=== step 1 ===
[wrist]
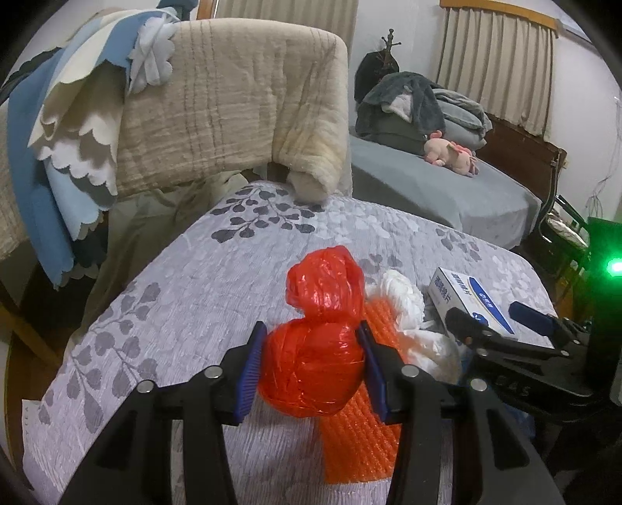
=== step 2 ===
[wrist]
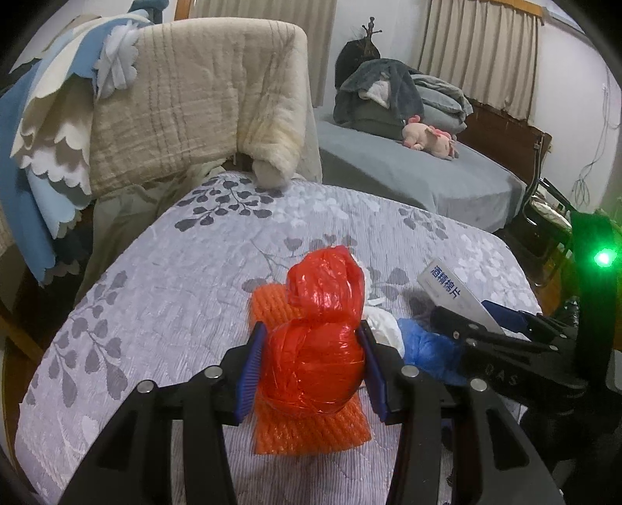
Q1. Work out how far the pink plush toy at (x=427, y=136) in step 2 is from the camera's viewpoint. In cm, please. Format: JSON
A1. {"result_cm": 96.9}

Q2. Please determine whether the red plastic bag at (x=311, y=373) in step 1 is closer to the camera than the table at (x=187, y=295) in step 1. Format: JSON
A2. {"result": true}

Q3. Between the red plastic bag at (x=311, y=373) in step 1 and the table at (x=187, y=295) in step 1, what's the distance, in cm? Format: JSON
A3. {"result_cm": 15.2}

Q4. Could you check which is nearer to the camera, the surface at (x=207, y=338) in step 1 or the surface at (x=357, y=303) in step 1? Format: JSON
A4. {"result": "surface at (x=357, y=303) in step 1"}

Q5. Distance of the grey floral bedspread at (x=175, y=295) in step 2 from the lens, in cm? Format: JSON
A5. {"result_cm": 19.1}

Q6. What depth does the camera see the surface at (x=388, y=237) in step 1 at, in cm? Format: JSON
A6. {"result_cm": 31.1}

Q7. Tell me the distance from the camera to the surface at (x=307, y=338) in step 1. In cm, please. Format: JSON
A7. {"result_cm": 10.3}

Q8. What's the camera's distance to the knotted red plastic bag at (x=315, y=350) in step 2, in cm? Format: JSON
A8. {"result_cm": 10.0}

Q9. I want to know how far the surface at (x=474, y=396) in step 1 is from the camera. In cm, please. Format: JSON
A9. {"result_cm": 5.6}

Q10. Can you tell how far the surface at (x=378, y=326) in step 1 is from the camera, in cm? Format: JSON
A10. {"result_cm": 16.3}

